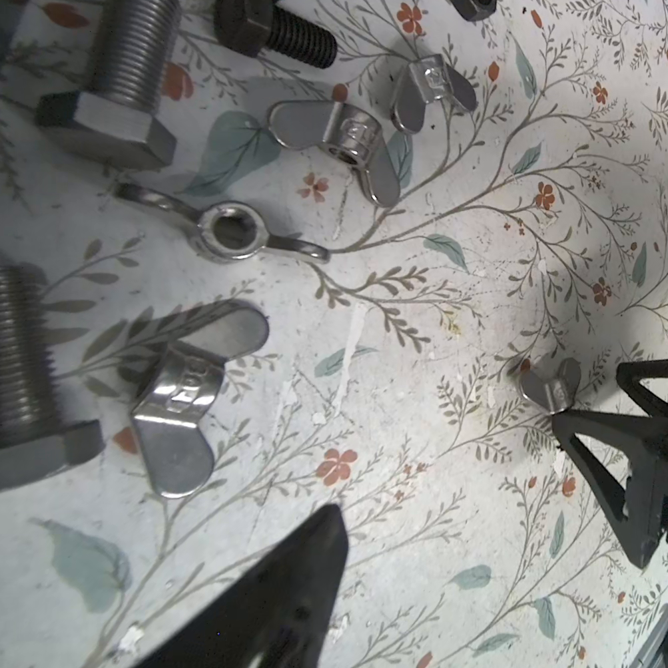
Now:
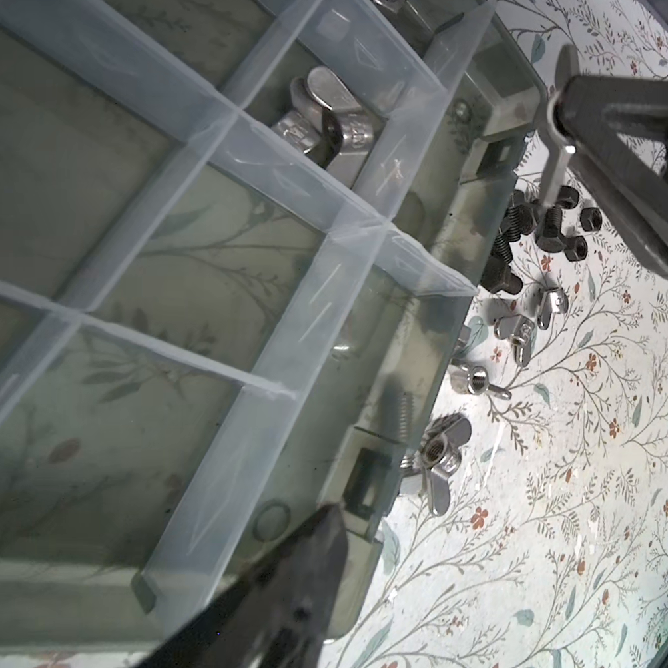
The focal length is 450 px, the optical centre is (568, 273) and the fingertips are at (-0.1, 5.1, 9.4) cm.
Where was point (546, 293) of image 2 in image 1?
[408, 67]
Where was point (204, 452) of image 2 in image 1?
out of view
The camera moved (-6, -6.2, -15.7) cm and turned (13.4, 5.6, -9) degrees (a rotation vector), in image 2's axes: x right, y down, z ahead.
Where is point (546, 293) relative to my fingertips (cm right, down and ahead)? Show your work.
Same point in image 1: (408, 67)
Lens distortion: small
Corrected for the turn = (408, 67) rotated by (-13.4, -5.6, 9) degrees = (397, 155)
Parallax in x = 397 - 546 = -149 px
Pixels from centre = 397 - 568 = -171 px
Depth = (focal length * move right - pixels from centre * move ahead) / parallax = (450 * (-6) - (-171) * (-15.7)) / (-149) = (-2700 - 2684.7) / (-149) = -5384.7 / (-149) = 36.1 cm
Right of the camera = (x - centre x) * depth / focal length = (546 - 568) * 36.1 / 450 = -1.8 cm
Down from the camera = (y - centre y) * depth / focal length = (293 - 273) * 36.1 / 450 = 1.6 cm
Offset = (right, down, depth) - fingertips = (-1.8, 1.6, 36.1) - (-0.1, 5.1, 9.4) = (-1.7, -3.5, 26.7) cm
Between the fingers? no
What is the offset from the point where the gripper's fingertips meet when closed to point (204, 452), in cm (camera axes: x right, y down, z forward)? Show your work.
Same point in image 1: out of view, so can't triangulate
Depth ~ 18.6 cm
Right of the camera ~ -15.1 cm
Down from the camera ~ 6.9 cm
Offset = (right, down, depth) - fingertips = (-15.1, 6.9, 18.6) - (-0.1, 5.1, 9.4) = (-15.0, 1.8, 9.2) cm
Between the fingers? no
